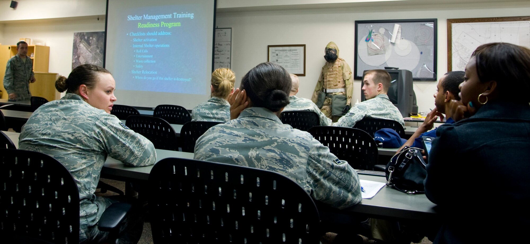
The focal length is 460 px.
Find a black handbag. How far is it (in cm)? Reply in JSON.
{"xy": [407, 171], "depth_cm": 214.4}
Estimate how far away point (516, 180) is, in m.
1.760
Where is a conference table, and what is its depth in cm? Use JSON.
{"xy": [368, 207], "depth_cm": 198.6}
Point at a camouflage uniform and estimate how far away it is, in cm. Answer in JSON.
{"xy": [281, 155], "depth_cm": 192.3}
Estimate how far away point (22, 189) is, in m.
2.031
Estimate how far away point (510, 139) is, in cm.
178.4
